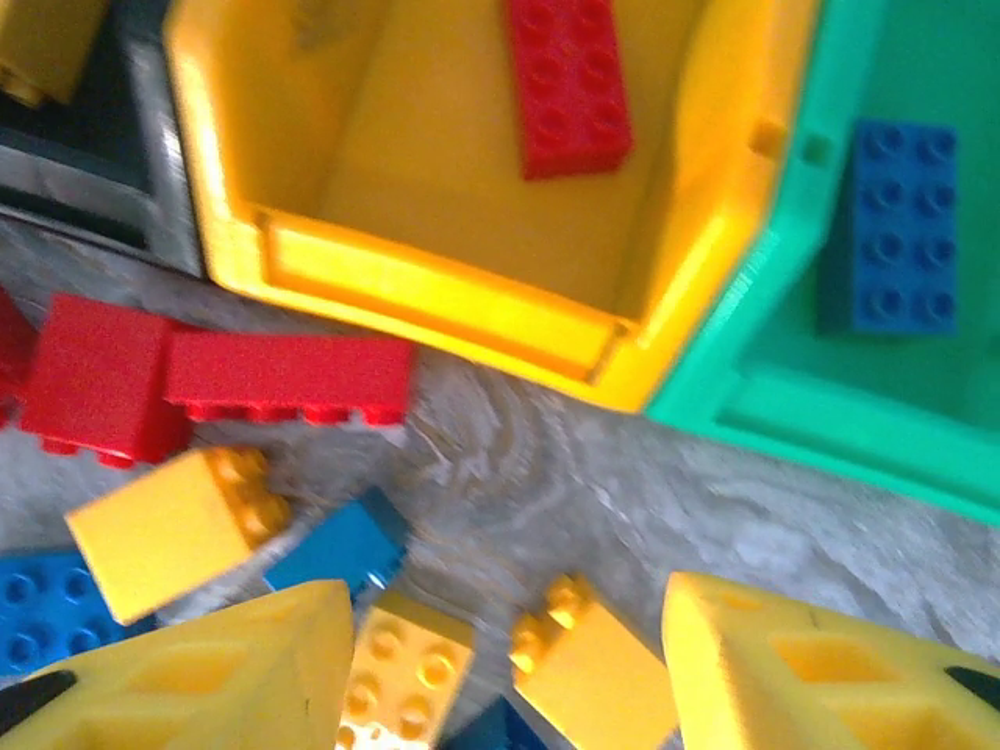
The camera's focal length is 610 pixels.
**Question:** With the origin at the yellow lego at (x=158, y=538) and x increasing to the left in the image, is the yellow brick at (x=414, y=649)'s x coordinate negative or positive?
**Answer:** negative

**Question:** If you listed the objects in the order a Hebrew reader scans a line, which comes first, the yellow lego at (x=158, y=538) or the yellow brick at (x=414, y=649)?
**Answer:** the yellow brick

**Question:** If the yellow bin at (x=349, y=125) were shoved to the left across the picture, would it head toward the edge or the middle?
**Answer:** the edge

